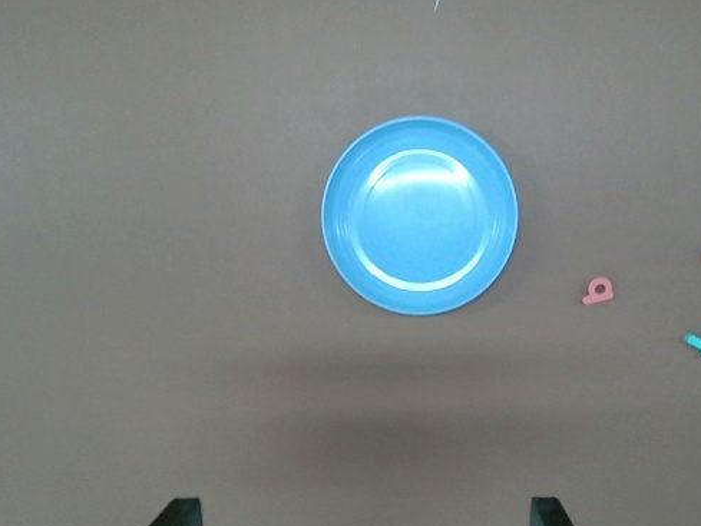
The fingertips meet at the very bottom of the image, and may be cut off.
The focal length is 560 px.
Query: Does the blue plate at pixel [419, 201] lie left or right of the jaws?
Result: Hmm, right.
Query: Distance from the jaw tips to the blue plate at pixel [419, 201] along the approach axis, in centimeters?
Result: About 42.4 cm, forward only.
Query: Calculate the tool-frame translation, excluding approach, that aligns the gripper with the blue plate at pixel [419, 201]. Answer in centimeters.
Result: It's 2.6 cm right and 12.8 cm up.
